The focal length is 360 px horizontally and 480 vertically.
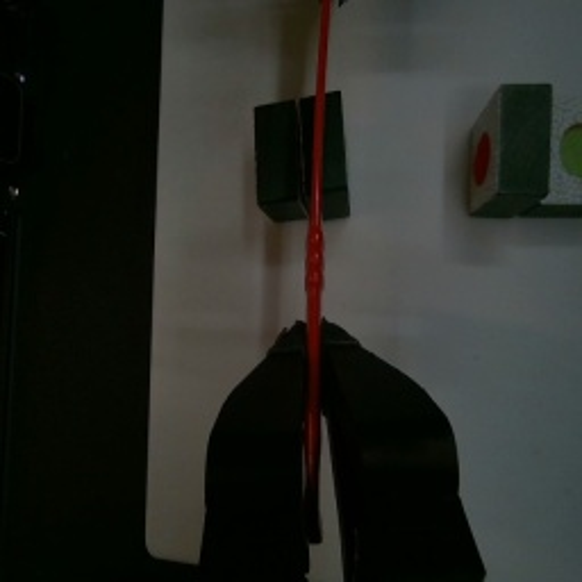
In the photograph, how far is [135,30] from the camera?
8.79 inches

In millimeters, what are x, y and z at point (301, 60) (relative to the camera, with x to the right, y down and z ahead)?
(5, -100, 204)

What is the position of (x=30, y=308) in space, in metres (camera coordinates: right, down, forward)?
(-0.169, 0.008, 0.226)

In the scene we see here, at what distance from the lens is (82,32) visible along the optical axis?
0.751 ft

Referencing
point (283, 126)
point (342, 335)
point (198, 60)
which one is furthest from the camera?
point (198, 60)

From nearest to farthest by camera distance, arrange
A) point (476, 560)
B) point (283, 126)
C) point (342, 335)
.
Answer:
point (476, 560) < point (342, 335) < point (283, 126)

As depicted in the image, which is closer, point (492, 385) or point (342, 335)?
point (342, 335)

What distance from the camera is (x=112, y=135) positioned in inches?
8.76

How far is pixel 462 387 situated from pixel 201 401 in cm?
14.3

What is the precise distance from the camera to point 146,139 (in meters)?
0.218

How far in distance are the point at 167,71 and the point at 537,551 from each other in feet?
0.931

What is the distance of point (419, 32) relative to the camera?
0.193 m

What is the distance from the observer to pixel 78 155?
225 millimetres

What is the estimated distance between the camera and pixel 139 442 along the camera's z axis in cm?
21.0

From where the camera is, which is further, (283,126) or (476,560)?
(283,126)

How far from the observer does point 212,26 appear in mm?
214

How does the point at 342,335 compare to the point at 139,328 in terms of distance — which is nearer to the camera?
the point at 342,335

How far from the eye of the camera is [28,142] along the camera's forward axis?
229 mm

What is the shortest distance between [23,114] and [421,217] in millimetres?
253

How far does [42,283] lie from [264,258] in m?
0.147

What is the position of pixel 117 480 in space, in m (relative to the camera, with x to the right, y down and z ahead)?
(-0.106, 0.085, 0.212)

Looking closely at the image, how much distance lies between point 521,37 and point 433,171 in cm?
6.9
